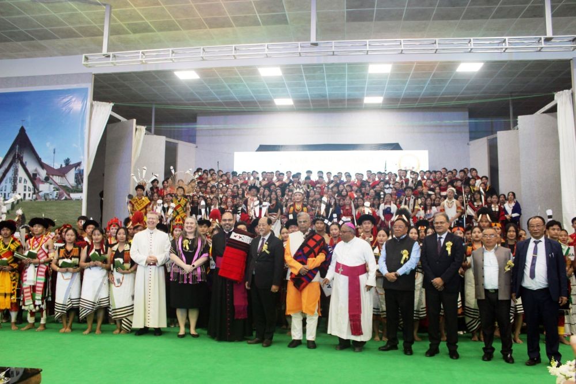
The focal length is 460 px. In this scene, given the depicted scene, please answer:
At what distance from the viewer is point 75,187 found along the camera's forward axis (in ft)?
33.7

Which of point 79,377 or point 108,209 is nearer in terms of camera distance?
point 79,377

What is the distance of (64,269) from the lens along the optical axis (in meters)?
5.94

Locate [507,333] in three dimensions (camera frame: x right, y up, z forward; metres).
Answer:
(2.23, -1.44, 4.66)

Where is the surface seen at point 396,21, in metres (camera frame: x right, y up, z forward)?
(2.30, 3.64, 9.80)

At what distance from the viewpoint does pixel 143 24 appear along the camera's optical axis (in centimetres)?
1016

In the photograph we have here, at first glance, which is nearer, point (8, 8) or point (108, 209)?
point (8, 8)

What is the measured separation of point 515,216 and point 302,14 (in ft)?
20.0

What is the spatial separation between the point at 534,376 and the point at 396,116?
10.9 meters

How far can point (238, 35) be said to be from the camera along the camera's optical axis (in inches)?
417

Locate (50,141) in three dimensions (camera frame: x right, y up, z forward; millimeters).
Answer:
(-5441, 1164, 10547)

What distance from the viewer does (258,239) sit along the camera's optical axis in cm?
551

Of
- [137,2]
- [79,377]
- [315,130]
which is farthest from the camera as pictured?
[315,130]

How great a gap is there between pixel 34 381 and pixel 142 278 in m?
2.99

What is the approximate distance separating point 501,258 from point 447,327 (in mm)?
927

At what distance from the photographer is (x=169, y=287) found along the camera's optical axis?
6.41m

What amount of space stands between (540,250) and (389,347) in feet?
6.11

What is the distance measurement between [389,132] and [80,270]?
10.4m

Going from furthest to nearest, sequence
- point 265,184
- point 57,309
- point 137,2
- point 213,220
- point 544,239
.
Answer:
point 265,184
point 137,2
point 213,220
point 57,309
point 544,239

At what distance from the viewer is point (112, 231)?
6.29 m

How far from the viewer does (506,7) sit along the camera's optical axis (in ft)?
30.0

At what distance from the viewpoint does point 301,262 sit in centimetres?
531

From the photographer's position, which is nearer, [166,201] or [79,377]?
[79,377]
